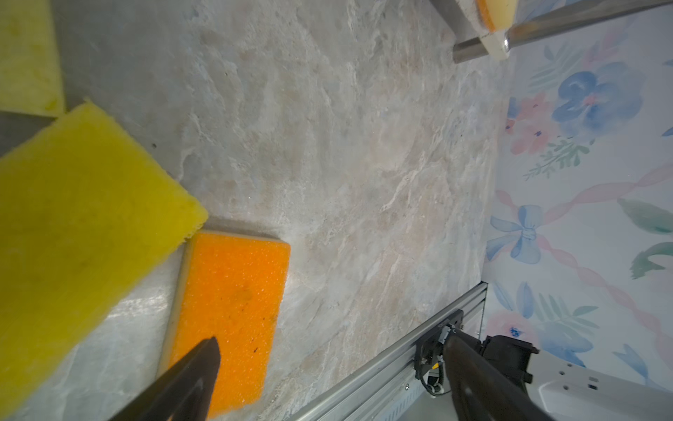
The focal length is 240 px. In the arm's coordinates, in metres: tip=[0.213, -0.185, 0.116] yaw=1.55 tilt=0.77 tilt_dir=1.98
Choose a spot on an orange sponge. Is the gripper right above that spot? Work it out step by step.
Orange sponge: pixel (235, 268)
Going straight down, the gripper lands at: (241, 279)
Error right in the picture ~ -0.004 m
Error up in the picture ~ 0.009 m
Picture right, in the arm's axes = (cos(yaw), sin(yaw)) = (cos(1.55), sin(1.55)) = (0.021, 1.000)
Picture up, in the arm's axes = (-sin(yaw), cos(yaw)) = (-1.000, 0.021)
Move = error right * picture right + error up * picture up = -0.004 * (0.021, 1.000) + 0.009 * (-1.000, 0.021) = (-0.009, -0.004) m
Goal = tip + move = (0.213, -0.185) + (-0.009, -0.004) = (0.204, -0.189) m
Length of the move = sqrt((-0.009)**2 + (-0.004)**2) = 0.010 m
Lined up (within 0.02 m)? 0.010 < 0.02, so yes
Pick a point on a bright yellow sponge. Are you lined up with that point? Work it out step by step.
Bright yellow sponge: pixel (96, 214)
Going straight down, the gripper lands at: (241, 279)
Error right in the picture ~ -0.064 m
Error up in the picture ~ 0.050 m
Picture right, in the arm's axes = (cos(yaw), sin(yaw)) = (cos(1.55), sin(1.55)) = (0.021, 1.000)
Picture up, in the arm's axes = (-sin(yaw), cos(yaw)) = (-1.000, 0.021)
Move = error right * picture right + error up * picture up = -0.064 * (0.021, 1.000) + 0.050 * (-1.000, 0.021) = (-0.051, -0.063) m
Goal = tip + move = (0.213, -0.185) + (-0.051, -0.063) = (0.162, -0.248) m
Length of the move = sqrt((-0.051)**2 + (-0.063)**2) = 0.081 m
Lined up (within 0.02 m)? 0.081 >= 0.02, so no
